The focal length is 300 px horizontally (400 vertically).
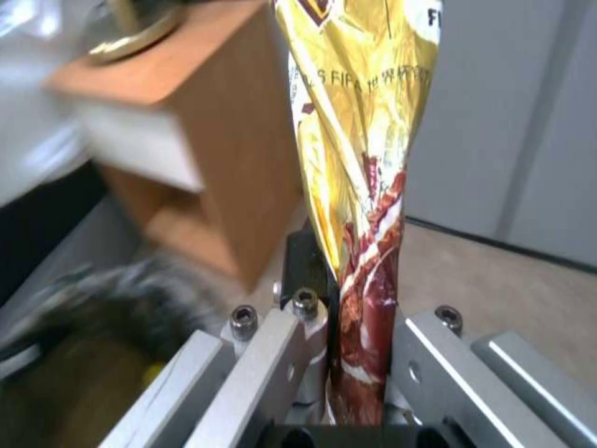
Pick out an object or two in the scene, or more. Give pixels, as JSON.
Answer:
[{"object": "wrapper", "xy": [361, 156]}]

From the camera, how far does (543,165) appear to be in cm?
59.6

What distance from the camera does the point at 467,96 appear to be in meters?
0.588

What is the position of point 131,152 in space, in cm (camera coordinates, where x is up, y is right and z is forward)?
(11.0, -35.0, 63.0)

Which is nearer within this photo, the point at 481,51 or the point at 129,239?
the point at 481,51

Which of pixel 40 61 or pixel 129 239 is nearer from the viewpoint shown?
pixel 40 61

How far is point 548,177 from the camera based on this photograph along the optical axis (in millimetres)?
606

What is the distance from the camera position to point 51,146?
68.6cm

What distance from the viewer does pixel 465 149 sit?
0.657m

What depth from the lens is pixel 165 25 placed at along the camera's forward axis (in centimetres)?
65.8

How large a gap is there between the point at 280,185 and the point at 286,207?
64 mm

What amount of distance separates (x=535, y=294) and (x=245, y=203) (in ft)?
2.166

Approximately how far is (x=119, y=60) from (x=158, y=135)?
208mm

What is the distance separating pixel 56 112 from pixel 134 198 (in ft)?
0.759

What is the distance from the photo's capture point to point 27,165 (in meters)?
0.654

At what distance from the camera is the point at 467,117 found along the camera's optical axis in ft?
2.007

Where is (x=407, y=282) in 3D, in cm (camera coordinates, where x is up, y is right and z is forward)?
(-11.0, 26.5, 75.2)
